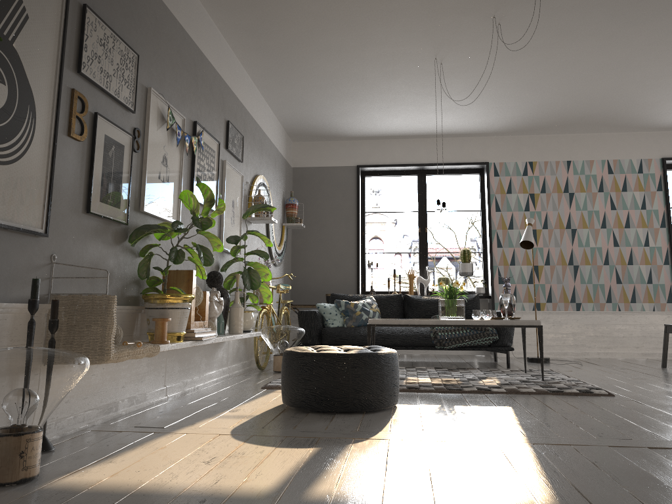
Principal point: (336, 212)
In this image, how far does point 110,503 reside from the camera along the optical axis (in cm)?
173

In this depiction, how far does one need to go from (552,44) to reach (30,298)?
15.7 ft

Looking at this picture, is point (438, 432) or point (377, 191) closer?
point (438, 432)

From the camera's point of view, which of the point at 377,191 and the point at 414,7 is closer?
the point at 414,7

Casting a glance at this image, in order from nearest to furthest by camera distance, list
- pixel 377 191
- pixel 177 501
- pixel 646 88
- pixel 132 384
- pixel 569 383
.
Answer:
1. pixel 177 501
2. pixel 132 384
3. pixel 569 383
4. pixel 646 88
5. pixel 377 191

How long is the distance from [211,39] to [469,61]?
98.1 inches

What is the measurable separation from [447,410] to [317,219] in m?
4.99

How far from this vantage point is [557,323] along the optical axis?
759 cm

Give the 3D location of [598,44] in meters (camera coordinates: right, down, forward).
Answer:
(2.42, -1.54, 5.34)

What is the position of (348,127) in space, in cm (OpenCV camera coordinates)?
(16, -113, 776)

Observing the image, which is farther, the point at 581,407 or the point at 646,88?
the point at 646,88

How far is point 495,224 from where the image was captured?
7910 millimetres

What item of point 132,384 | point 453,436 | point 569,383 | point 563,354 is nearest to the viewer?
point 453,436

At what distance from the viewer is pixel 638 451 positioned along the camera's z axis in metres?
2.41

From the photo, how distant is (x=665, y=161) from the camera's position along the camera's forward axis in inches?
305

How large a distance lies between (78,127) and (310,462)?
1.91 metres

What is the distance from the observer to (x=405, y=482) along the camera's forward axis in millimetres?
1974

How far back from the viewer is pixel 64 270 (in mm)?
2726

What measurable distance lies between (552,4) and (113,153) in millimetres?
3559

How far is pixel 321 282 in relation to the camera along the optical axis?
805 cm

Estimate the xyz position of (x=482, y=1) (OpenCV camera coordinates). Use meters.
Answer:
(1.16, -1.67, 4.60)

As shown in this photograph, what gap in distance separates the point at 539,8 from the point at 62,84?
12.1 feet

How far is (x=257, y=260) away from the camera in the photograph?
230 inches
